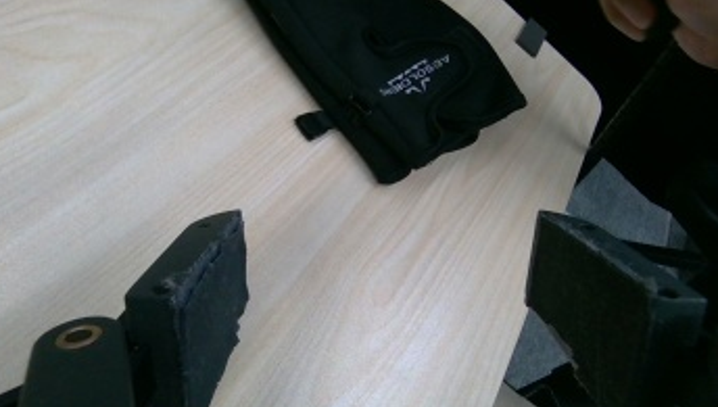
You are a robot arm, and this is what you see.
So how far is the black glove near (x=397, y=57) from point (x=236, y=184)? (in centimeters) 12.4
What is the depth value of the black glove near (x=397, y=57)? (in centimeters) 25.8
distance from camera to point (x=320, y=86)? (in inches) 9.0
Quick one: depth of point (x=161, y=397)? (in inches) 2.6
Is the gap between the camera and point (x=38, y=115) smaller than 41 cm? Yes
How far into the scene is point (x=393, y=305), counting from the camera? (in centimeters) 20.0
